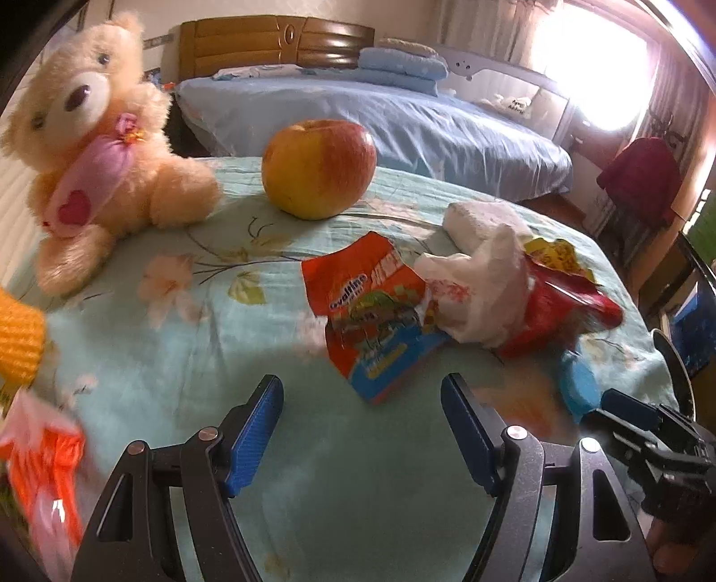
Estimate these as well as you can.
1. How far do you reckon pixel x=287, y=355 is from the bedspread at x=188, y=340 (centimeters)? Tell me briefly.
The distance of pixel x=287, y=355 from the bedspread at x=188, y=340 is about 5.9 centimeters.
2. What's the camera depth reading for the bedspread at x=188, y=340 (centimeters)? Tell me briefly.
The bedspread at x=188, y=340 sits 13.2 centimeters from the camera.
3. Which lies at the greater depth: pixel x=487, y=344 or pixel x=576, y=223? Tell me briefly.
Comparing pixel x=487, y=344 with pixel x=576, y=223, the object at greater depth is pixel x=576, y=223.
4. distance from camera to pixel x=370, y=70 (centimeters)? Tell me briefly.
Pixel x=370, y=70 lies at roughly 115.1 centimeters from the camera.
